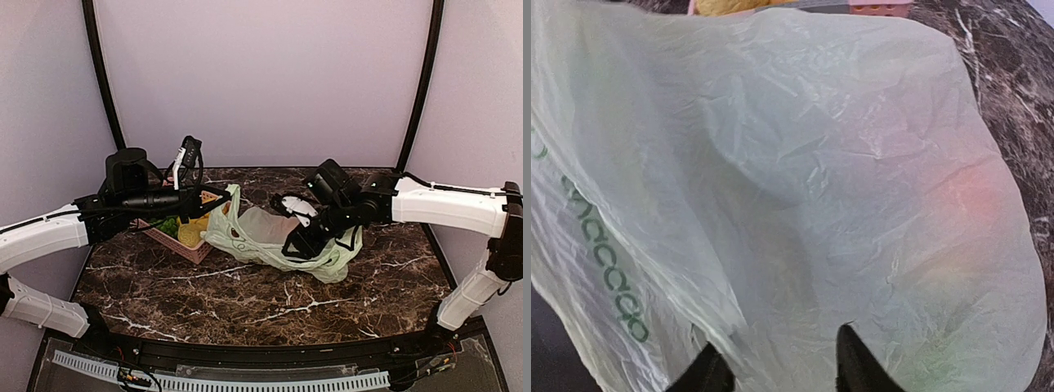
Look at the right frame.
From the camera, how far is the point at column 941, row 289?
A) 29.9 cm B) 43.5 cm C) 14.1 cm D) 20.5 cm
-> C) 14.1 cm
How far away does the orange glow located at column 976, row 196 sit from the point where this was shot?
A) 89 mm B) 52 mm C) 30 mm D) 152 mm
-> D) 152 mm
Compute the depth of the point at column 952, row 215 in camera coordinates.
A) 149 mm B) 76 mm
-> A) 149 mm
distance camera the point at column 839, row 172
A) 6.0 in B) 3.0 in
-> A) 6.0 in
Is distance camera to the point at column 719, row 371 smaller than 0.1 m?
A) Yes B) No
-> A) Yes
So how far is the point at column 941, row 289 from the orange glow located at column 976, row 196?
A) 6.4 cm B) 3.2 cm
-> A) 6.4 cm
